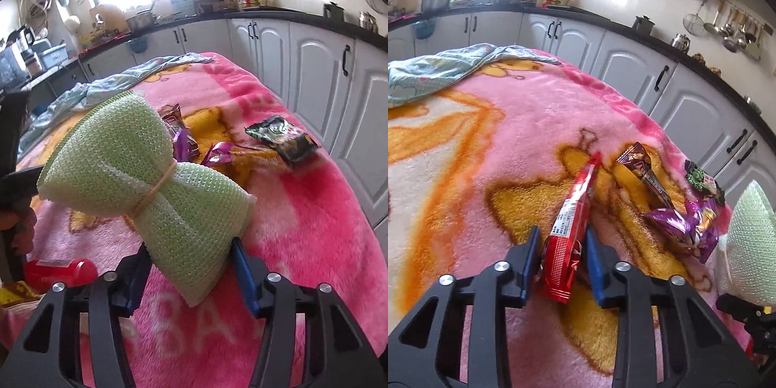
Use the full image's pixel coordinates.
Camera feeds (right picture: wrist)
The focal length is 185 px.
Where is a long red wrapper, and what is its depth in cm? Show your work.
Position in the image: (572, 214)
Edge pixels: (554, 221), (585, 228)
Size in the image = √((585 - 554)² + (228 - 221)²) = 32 px
Real size ≈ 2.0 cm
Depth = focal length · real size / size in the image = 185 · 2.0 / 32 = 11.6 cm
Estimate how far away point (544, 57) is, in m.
0.351
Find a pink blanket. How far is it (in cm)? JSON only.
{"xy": [530, 118], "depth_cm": 19.8}
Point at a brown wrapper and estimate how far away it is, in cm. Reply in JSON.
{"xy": [644, 172], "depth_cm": 16.4}
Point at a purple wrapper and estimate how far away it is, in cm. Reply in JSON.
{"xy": [680, 229], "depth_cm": 13.2}
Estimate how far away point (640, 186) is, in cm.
17.4
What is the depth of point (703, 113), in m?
0.511
